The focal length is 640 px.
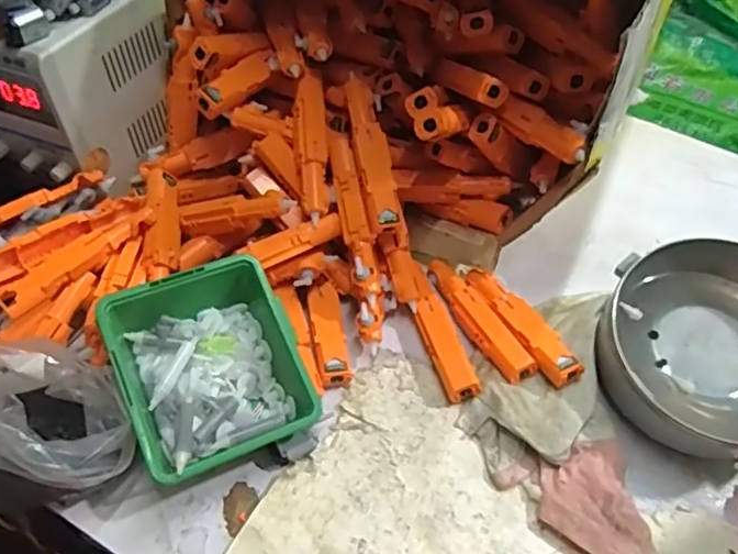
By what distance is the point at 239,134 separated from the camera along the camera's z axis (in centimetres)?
51.5

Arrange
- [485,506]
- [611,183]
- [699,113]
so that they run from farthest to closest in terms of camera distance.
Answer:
[699,113] > [611,183] > [485,506]

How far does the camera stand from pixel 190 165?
1.689ft

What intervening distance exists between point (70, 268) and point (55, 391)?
0.310 feet

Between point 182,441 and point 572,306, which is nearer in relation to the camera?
point 182,441

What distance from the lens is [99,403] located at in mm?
394

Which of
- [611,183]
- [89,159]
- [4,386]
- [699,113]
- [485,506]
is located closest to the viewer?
[4,386]

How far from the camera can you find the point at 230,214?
47.4cm

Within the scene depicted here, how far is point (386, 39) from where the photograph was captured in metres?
0.501

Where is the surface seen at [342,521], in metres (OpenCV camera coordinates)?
(-0.017, 0.152, 0.401)

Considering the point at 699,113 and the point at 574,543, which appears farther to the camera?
the point at 699,113

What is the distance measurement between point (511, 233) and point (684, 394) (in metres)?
0.160

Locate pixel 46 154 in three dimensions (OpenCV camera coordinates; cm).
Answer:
(-24.0, -9.1, 47.5)

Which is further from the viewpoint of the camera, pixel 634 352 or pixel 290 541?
pixel 634 352

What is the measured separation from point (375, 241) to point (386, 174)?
50 mm

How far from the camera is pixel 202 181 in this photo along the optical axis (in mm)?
524

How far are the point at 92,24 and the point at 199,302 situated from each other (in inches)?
8.04

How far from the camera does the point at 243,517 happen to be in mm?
399

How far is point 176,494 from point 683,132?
1.966ft

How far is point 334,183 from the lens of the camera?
1.559 feet

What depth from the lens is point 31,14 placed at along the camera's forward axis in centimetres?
40.5

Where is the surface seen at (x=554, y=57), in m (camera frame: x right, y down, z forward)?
(0.130, -0.154, 0.455)

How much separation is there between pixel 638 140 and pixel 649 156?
0.079 ft
